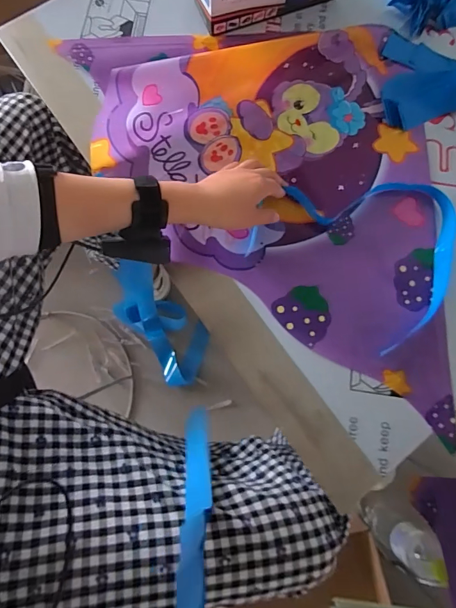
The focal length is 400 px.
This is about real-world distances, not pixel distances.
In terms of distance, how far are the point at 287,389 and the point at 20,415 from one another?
299mm

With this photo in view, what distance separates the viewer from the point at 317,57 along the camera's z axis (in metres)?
0.51

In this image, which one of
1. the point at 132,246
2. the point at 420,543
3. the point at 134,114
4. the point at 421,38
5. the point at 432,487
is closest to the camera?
the point at 132,246

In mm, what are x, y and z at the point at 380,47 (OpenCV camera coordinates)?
(230, -388, 533)

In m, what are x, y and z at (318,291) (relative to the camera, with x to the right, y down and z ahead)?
(0.116, -0.022, 0.512)

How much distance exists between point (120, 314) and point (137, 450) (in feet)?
1.56

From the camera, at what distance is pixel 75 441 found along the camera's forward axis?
18.63 inches

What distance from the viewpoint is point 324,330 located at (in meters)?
0.51

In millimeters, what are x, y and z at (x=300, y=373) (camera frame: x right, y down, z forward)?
(87, 76, 504)

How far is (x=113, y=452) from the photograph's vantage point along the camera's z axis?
1.567 ft

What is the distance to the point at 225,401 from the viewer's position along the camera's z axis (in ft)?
3.16

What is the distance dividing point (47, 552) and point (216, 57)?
57.2cm

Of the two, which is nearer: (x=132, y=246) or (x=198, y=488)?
(x=132, y=246)

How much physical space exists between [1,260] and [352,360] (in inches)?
15.82

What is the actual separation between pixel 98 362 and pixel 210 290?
0.55 meters

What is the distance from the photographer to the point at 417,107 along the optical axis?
1.745 ft

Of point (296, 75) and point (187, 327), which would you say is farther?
point (187, 327)

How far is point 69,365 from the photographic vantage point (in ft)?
3.17

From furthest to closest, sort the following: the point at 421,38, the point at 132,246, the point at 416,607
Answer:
the point at 416,607, the point at 421,38, the point at 132,246

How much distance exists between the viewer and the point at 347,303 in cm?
51.3

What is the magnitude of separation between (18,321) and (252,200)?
0.33 metres

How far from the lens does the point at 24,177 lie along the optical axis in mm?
309

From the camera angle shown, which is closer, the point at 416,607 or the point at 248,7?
the point at 248,7
